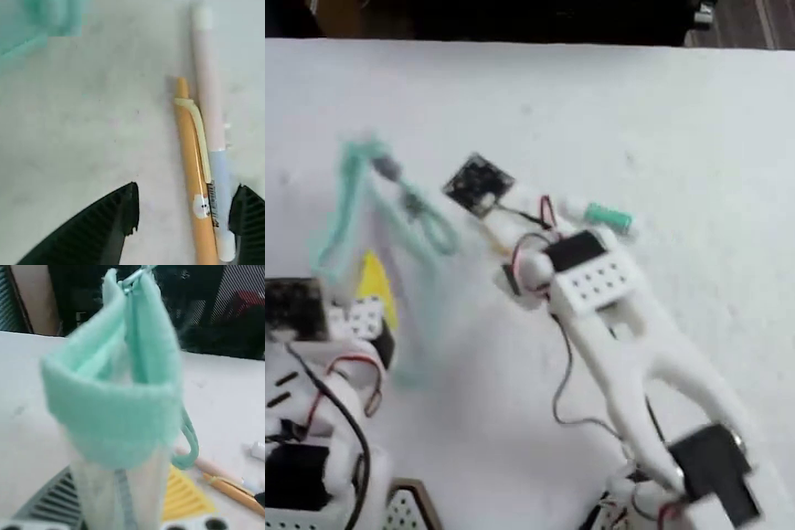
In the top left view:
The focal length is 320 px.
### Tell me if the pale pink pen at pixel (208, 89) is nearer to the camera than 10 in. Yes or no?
yes

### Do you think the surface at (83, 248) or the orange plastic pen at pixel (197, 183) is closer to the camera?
surface at (83, 248)

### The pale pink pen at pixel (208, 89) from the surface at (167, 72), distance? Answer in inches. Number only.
1.0

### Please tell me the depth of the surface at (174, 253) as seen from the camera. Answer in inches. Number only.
7.3

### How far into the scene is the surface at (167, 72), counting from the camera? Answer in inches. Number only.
7.2

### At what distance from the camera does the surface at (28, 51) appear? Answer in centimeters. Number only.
18.0

